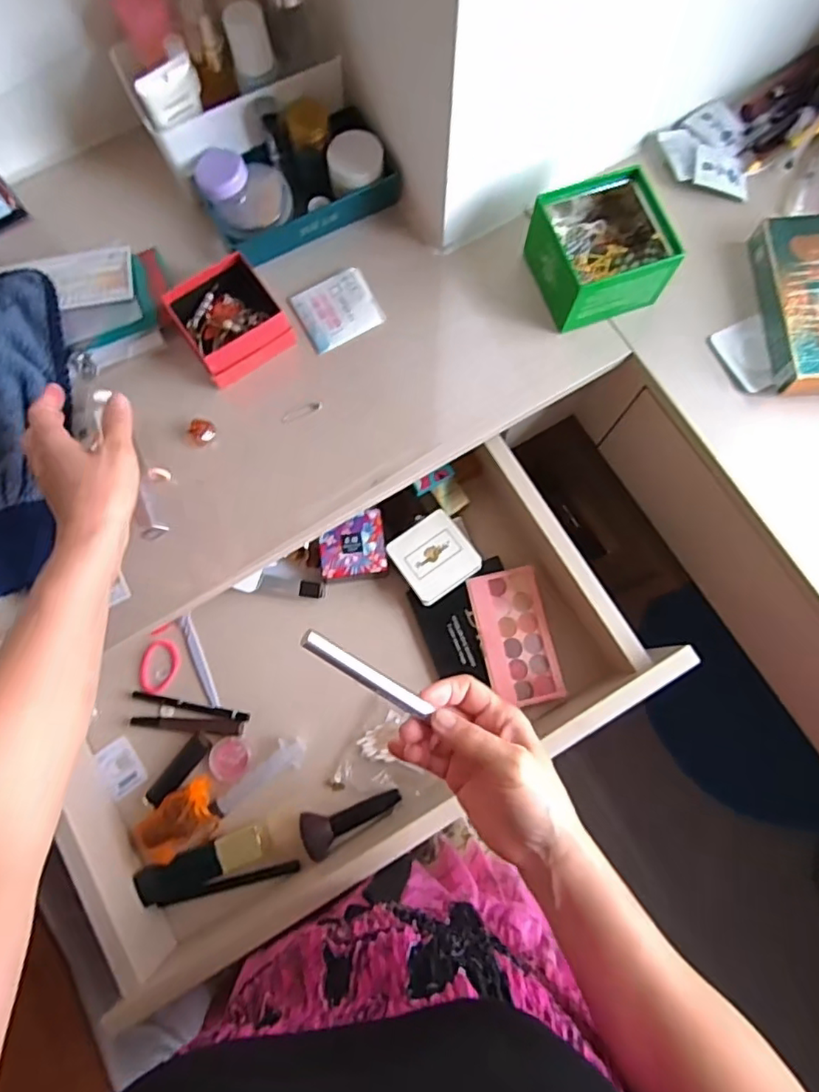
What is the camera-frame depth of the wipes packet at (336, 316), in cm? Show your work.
Edge pixels: (303, 329), (372, 293)
True size across the line of sight ≈ 7.8 cm
Size in pixels = √((372 - 303)² + (329 - 293)²) = 78 px
Focal length ≈ 590 px
Distance = focal length · true size / size in pixels = 590 · 7.8 / 78 = 59.0 cm
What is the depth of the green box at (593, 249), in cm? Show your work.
Edge pixels: (530, 272), (670, 224)
True size across the line of sight ≈ 14.2 cm
Size in pixels = √((670 - 530)² + (272 - 224)²) = 148 px
Distance = focal length · true size / size in pixels = 590 · 14.2 / 148 = 56.6 cm
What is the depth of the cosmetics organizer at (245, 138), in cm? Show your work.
Edge pixels: (111, 51), (398, 198)
True size across the line of sight ≈ 31.2 cm
Size in pixels = √((398 - 111)² + (198 - 51)²) = 322 px
Distance = focal length · true size / size in pixels = 590 · 31.2 / 322 = 57.2 cm
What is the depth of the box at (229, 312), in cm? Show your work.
Edge pixels: (198, 273), (260, 366)
True size across the line of sight ≈ 10.5 cm
Size in pixels = √((260 - 198)² + (366 - 273)²) = 112 px
Distance = focal length · true size / size in pixels = 590 · 10.5 / 112 = 55.3 cm
